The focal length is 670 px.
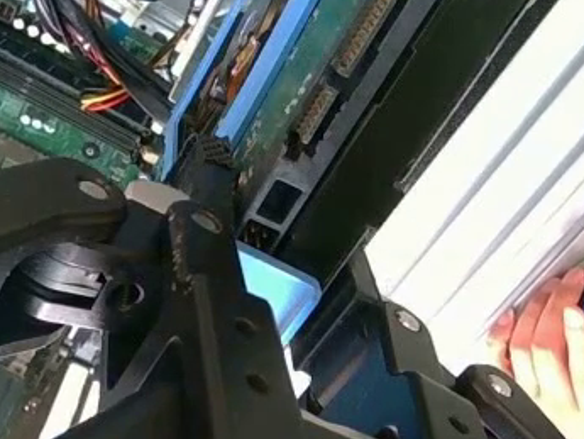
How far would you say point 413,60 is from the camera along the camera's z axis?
122 millimetres

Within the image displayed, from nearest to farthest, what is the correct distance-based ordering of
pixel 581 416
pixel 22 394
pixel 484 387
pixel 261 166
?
1. pixel 484 387
2. pixel 261 166
3. pixel 22 394
4. pixel 581 416

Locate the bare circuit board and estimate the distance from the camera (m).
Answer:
(363, 19), 0.122 m

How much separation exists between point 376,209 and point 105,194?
0.173ft

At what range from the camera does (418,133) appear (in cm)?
12.7

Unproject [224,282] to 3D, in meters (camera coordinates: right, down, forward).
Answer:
(-0.010, 0.009, 0.099)

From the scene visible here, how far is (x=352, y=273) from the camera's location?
0.136 metres

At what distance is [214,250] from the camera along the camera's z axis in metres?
0.110

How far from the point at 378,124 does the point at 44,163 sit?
6.0cm

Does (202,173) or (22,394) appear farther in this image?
(22,394)

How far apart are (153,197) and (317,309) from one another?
4.1 centimetres

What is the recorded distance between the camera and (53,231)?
0.095 m

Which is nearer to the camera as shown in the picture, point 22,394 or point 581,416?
point 22,394

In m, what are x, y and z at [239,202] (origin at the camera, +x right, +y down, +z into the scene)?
(-0.011, -0.003, 0.141)

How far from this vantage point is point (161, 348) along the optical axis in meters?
0.095

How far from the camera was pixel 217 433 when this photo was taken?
2.73 inches

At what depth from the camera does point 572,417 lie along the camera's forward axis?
1.589 feet

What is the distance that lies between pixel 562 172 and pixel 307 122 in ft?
1.240
